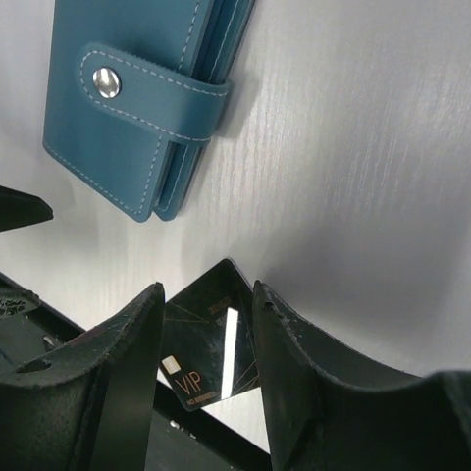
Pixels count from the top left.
### Which way does the card holder at (138, 90) travel if it's shoved outward, away from the photo's middle, left or right?
left

### If I push the card holder at (138, 90) from its left side, will it move away from the centre or toward the centre of the photo?
toward the centre

